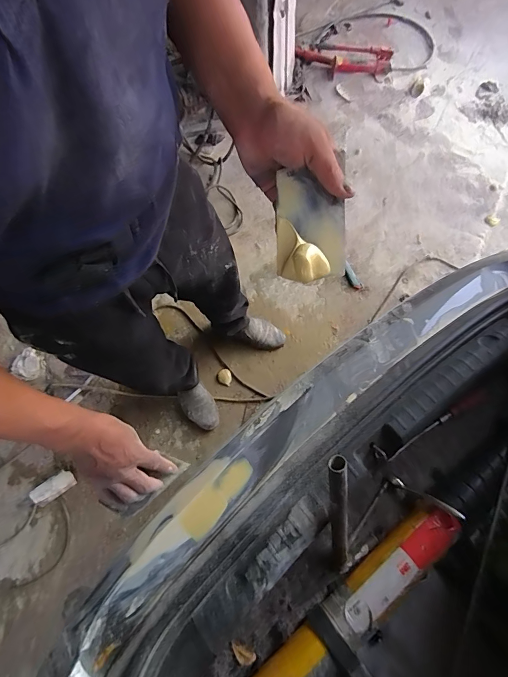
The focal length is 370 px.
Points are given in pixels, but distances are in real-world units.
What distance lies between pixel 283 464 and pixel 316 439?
7.2cm

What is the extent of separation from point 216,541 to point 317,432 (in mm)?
243

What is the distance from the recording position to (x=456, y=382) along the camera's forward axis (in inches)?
26.10

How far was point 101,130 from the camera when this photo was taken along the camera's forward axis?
0.27 m

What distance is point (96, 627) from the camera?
0.55 m

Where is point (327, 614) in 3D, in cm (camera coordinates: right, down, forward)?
(11.9, 44.5, 59.7)

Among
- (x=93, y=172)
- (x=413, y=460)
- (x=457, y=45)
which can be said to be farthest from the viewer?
(x=457, y=45)

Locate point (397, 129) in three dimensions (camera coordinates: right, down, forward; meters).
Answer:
(0.697, -1.019, 1.805)

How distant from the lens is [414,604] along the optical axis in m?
0.66

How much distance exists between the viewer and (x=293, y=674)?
0.56m

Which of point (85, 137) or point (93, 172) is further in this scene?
point (93, 172)

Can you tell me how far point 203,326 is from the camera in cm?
140.1

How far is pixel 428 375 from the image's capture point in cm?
67.7

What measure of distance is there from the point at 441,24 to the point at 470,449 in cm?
253.1

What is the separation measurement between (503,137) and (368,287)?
1.11 meters

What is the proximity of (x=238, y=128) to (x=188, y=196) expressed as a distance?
282 millimetres

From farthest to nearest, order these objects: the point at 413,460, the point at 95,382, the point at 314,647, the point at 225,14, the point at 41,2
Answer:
the point at 95,382
the point at 413,460
the point at 314,647
the point at 225,14
the point at 41,2

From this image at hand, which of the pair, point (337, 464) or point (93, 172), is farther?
point (337, 464)

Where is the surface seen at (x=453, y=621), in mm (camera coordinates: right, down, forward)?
(337, 477, 626)

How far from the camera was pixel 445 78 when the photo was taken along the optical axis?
1.94 meters

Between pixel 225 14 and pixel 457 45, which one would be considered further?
pixel 457 45

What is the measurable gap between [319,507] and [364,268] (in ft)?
3.70

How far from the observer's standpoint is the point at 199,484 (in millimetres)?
641
